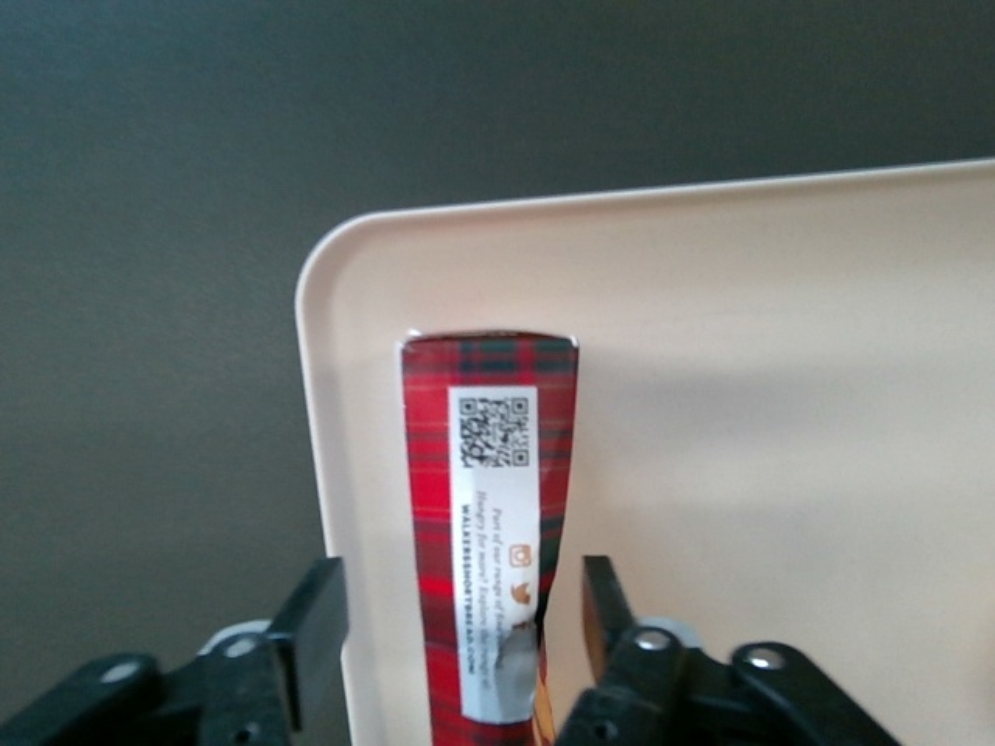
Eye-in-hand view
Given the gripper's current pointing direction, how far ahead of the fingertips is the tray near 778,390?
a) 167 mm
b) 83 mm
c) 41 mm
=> b)
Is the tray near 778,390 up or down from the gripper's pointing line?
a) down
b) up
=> b)
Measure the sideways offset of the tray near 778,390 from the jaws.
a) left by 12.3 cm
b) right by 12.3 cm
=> b)
